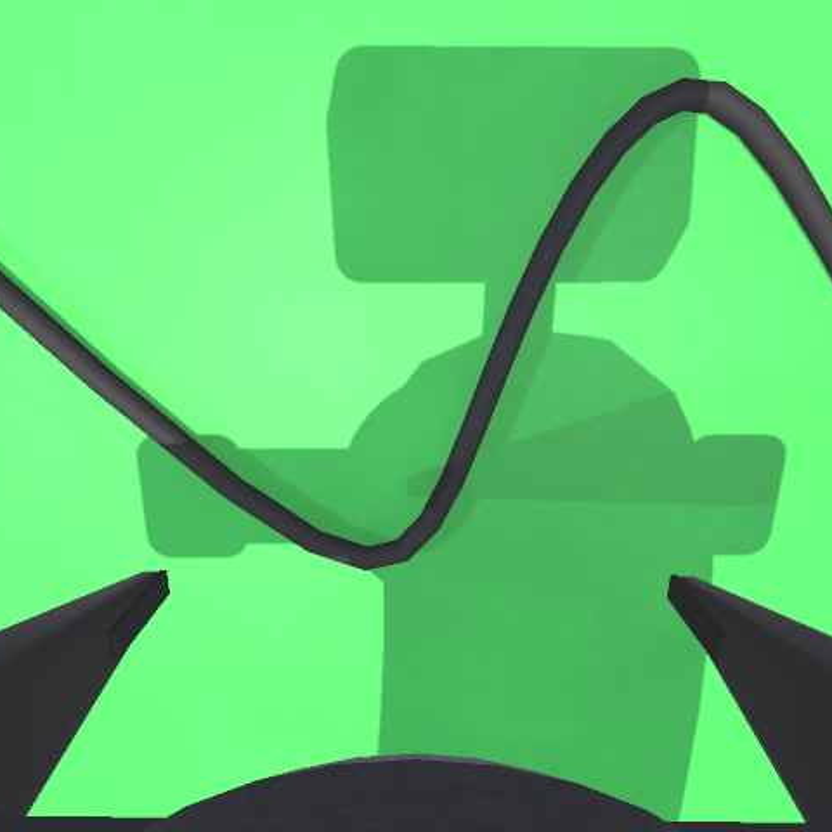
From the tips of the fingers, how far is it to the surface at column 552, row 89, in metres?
0.107m
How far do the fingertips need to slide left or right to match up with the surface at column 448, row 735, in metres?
0.008m right
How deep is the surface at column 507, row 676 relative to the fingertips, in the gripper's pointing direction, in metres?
0.033m
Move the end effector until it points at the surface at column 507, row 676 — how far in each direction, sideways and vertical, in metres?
0.025m right; 0.052m down
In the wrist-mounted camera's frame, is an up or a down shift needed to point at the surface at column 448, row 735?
down
